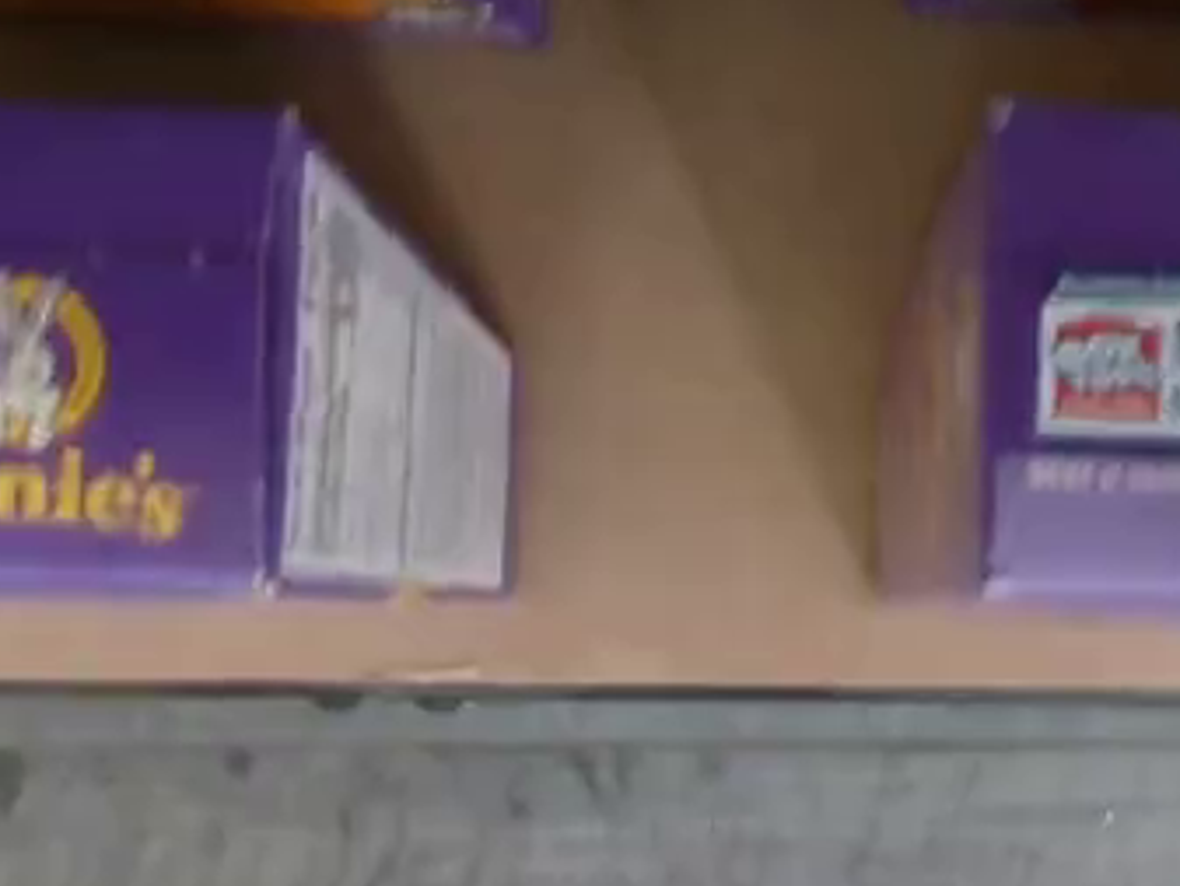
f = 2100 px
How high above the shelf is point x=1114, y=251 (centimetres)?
20.1 cm
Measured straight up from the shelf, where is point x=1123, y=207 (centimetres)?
20.1 cm
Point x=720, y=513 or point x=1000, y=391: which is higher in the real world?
point x=1000, y=391
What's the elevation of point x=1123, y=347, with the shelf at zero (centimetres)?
20.2 cm
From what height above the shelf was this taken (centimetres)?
39.8 cm
